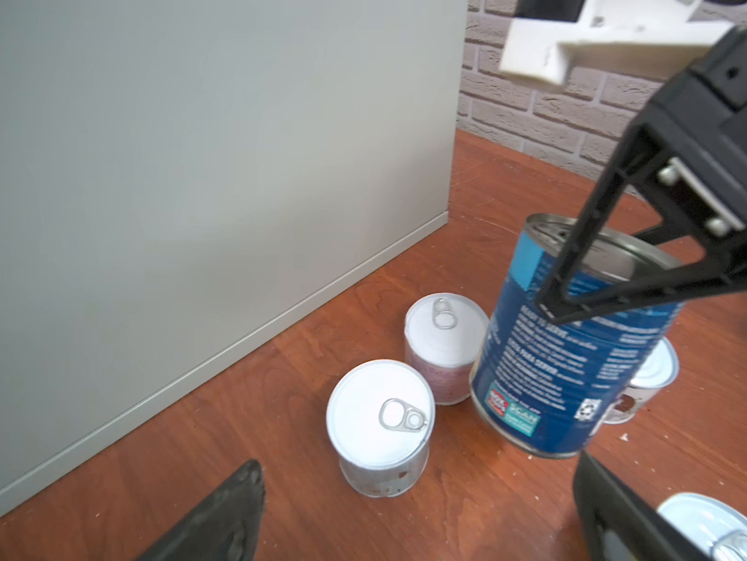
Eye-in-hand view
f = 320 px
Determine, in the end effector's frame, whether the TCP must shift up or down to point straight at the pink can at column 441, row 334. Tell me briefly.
It's down in the gripper's frame.
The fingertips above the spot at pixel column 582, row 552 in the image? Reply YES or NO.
YES.
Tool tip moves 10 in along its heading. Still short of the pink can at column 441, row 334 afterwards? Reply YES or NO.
NO.
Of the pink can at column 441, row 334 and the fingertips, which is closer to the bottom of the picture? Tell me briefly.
The fingertips are closer to the bottom edge than the pink can at column 441, row 334.
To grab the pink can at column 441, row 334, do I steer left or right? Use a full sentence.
The lateral correction needed for the pink can at column 441, row 334 is to the right.
